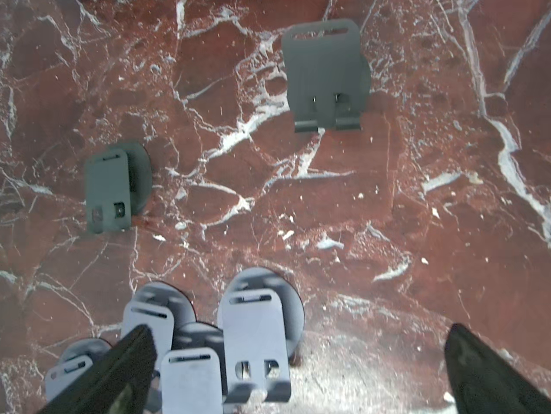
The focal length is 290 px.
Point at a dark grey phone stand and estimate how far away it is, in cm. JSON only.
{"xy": [328, 69], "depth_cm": 23.1}
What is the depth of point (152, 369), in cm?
9.8
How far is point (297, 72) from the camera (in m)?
0.23
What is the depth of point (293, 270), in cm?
28.1
